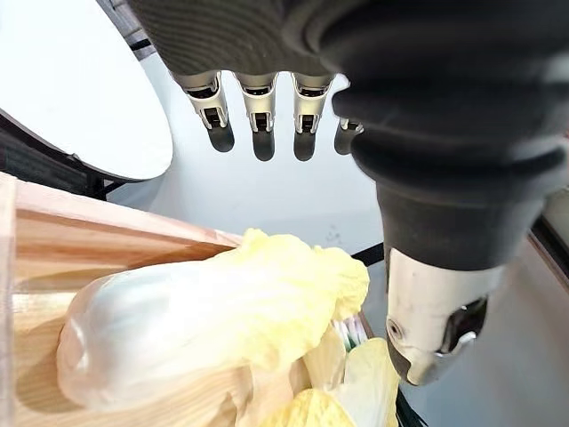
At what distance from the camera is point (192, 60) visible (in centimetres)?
8.8

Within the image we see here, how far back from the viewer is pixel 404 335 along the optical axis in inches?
3.69

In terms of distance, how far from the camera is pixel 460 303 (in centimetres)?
7.8

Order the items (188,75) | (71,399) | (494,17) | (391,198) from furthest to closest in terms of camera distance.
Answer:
(71,399)
(188,75)
(391,198)
(494,17)

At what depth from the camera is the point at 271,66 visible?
0.085 m

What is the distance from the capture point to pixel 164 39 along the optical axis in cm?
7.9

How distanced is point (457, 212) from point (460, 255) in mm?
13

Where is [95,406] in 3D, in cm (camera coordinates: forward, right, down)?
(12.6, -9.3, 8.7)

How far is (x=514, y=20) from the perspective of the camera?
40 millimetres

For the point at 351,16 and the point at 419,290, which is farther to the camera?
the point at 419,290

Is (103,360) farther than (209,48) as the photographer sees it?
Yes

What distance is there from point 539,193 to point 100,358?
16.7 cm

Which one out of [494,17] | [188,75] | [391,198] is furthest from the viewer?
[188,75]

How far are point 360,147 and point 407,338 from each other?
0.223ft

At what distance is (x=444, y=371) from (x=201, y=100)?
0.157 meters

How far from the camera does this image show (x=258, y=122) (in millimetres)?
169

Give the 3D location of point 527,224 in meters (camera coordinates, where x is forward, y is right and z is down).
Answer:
(0.066, 0.057, 0.001)

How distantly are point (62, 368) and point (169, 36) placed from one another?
5.88 inches

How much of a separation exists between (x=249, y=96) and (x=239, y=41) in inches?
2.90

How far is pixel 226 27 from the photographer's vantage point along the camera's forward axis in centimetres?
7.0

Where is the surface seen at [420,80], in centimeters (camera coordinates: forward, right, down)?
(5.0, 2.4, -2.6)

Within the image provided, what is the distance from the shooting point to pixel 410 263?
0.257 feet
